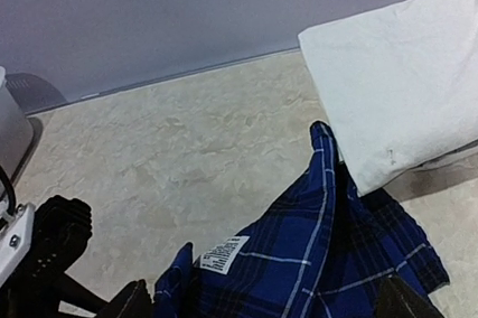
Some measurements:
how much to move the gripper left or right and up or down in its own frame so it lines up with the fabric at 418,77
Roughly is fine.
right by 17 centimetres / down by 5 centimetres

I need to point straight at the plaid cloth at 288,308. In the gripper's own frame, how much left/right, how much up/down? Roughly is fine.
right by 2 centimetres / down by 18 centimetres

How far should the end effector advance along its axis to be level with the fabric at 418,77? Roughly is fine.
31 centimetres

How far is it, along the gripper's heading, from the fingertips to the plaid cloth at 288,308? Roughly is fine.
12 centimetres

